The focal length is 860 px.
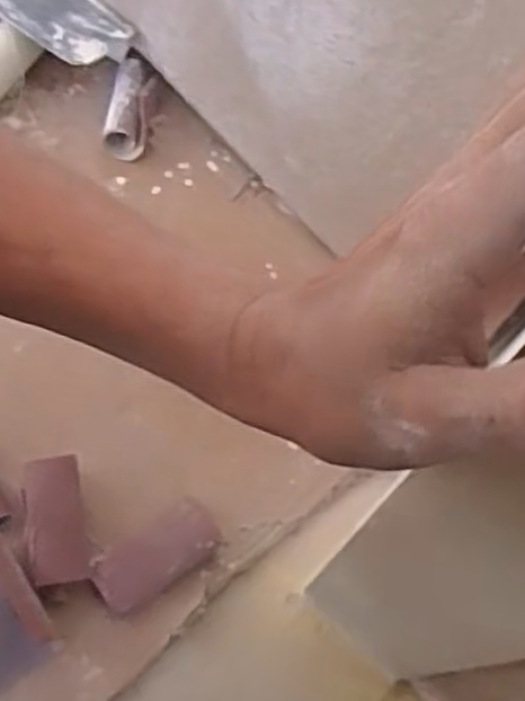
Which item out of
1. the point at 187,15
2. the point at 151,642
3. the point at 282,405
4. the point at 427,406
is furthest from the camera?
the point at 187,15

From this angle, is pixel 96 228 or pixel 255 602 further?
pixel 255 602

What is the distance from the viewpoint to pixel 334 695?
2.281 feet

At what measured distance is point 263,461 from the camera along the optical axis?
2.481ft

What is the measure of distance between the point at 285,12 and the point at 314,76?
58 millimetres

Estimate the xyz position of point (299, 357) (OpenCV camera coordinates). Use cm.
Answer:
(1.0, 0.2, 23.3)

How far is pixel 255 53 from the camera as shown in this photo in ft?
2.515

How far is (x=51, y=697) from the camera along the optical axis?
26.71 inches

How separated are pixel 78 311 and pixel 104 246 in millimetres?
27

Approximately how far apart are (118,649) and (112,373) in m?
0.239

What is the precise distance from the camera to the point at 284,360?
0.237m

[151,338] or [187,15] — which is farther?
[187,15]

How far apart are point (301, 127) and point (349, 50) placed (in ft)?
0.323

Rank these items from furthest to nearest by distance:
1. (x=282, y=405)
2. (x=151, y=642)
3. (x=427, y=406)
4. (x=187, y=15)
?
(x=187, y=15), (x=151, y=642), (x=282, y=405), (x=427, y=406)

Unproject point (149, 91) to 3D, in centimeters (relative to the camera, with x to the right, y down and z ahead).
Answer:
(-11.6, -26.6, 87.3)

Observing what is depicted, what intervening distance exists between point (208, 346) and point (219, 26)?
0.604 meters

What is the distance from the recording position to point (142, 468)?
75.1cm

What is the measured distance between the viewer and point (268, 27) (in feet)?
2.429

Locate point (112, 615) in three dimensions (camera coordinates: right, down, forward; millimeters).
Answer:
(-119, 209, 691)

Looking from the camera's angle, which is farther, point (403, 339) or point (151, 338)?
point (151, 338)

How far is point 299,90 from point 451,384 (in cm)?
60.4

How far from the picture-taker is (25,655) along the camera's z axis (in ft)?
2.194

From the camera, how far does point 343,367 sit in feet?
0.722
